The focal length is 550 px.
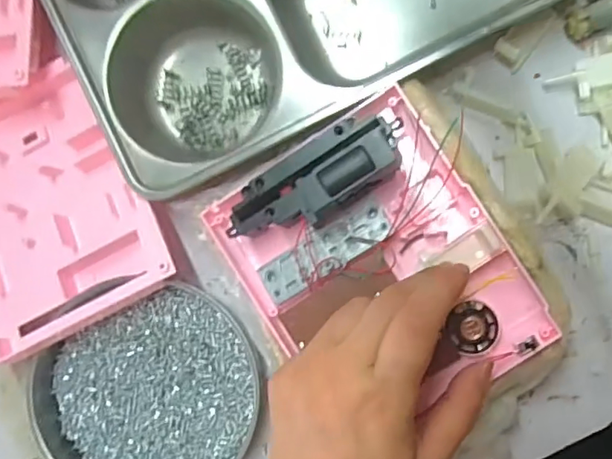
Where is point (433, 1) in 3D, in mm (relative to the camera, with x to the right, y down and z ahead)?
(79, -140, 336)

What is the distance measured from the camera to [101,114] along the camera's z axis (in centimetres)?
34.1

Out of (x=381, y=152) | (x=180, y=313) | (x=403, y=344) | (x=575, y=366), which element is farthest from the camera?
(x=180, y=313)

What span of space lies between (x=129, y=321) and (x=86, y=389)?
5.0 centimetres

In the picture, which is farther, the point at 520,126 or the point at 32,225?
the point at 32,225

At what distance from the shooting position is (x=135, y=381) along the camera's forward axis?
356mm

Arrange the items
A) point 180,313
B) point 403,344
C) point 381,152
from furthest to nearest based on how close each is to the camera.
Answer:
1. point 180,313
2. point 381,152
3. point 403,344

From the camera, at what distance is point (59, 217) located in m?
0.353

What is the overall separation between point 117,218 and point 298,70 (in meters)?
0.139

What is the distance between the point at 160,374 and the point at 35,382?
0.238 feet

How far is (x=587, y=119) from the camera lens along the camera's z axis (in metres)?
0.309

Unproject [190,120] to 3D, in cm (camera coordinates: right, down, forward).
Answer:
(-6.9, -6.7, 36.2)

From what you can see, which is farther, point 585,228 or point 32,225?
point 32,225

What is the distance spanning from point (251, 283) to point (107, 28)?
0.564 ft

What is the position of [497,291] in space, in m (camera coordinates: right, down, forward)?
(0.107, 0.034, 0.294)

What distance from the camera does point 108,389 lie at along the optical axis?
0.356 metres

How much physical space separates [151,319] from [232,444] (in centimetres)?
9.1

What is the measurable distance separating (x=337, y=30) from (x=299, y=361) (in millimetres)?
204

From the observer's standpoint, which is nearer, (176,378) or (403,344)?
(403,344)

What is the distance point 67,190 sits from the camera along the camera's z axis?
36.7cm

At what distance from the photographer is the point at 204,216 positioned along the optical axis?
320 mm

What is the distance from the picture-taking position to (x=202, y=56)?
1.193ft

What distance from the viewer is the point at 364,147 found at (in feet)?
0.901
